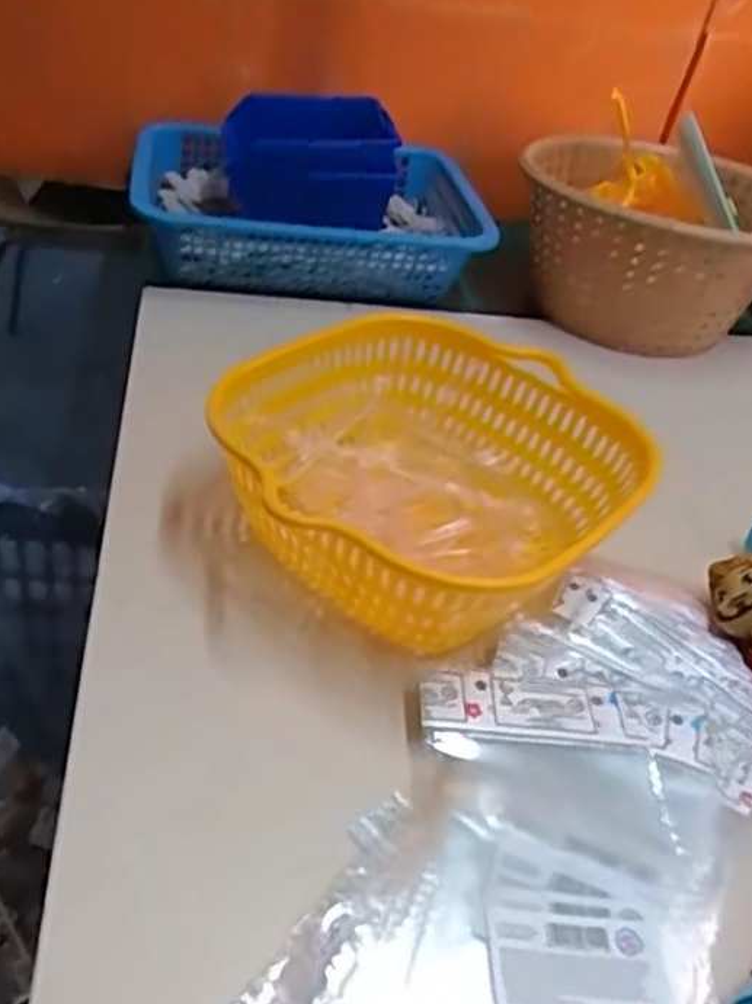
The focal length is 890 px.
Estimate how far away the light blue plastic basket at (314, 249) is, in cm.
75.8
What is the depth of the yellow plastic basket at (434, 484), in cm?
46.7
